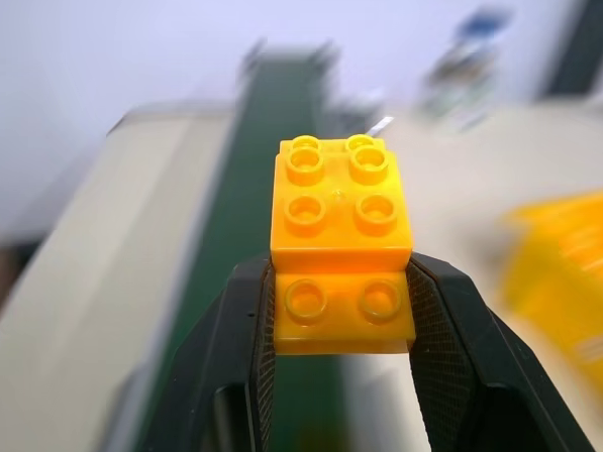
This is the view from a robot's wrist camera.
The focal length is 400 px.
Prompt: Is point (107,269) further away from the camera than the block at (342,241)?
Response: Yes

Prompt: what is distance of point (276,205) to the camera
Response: 100 millimetres, roughly.

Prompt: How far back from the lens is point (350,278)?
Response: I'd say 94 millimetres.

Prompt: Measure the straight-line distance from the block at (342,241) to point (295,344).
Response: Looks like 25 millimetres.

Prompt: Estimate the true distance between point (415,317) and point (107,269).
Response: Somewhere around 294 millimetres.

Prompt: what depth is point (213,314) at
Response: Estimated at 72 millimetres.

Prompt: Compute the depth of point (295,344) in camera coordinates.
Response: I'd say 88 millimetres.

